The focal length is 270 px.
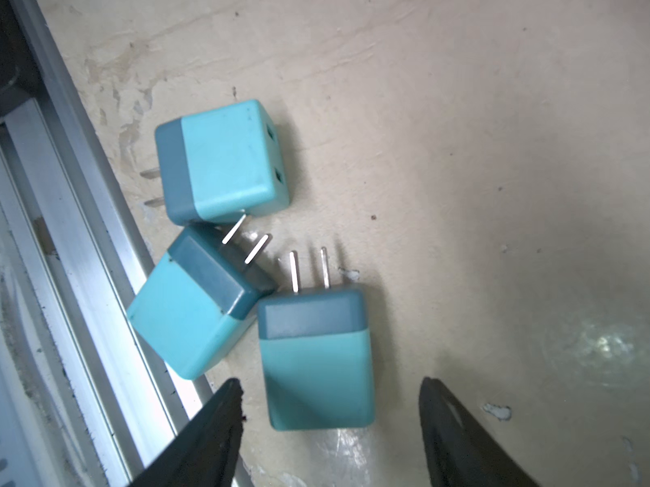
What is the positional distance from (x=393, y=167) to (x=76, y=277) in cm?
16.8

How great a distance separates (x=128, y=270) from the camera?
142 millimetres

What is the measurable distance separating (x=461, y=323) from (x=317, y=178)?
0.09 meters

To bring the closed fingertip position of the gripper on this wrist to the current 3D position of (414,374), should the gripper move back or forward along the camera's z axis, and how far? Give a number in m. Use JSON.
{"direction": "forward", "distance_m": 0.022}

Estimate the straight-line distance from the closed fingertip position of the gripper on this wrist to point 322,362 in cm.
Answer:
1.1

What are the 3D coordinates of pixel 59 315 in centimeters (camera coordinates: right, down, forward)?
(-13.6, 3.5, 14.4)

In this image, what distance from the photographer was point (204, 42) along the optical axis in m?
0.14

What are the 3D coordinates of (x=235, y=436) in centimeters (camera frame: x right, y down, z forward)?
(-2.9, 6.0, 9.2)

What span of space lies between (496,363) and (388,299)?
5.0 cm

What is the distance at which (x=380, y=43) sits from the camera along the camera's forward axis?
12.8 centimetres

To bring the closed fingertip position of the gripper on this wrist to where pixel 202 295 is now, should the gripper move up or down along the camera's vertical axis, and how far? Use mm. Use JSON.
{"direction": "up", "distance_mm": 31}

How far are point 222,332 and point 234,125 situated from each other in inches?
2.95

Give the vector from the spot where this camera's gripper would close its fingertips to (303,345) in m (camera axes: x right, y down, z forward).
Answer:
(-0.011, -0.016, 0.003)

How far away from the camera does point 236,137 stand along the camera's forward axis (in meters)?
0.11

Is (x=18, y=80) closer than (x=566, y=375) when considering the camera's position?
No

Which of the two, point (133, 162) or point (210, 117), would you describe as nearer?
point (210, 117)

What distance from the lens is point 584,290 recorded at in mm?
109

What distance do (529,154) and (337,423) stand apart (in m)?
0.13

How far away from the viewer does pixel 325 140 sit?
0.13 metres

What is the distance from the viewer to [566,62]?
115 millimetres

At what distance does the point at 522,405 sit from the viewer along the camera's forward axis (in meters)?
0.11

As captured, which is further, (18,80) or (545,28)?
(18,80)

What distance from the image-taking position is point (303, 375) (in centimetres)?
9.9

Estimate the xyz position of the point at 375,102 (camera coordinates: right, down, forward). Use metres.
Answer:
(0.023, -0.062, 0.126)

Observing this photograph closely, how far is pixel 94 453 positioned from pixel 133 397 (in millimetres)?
30
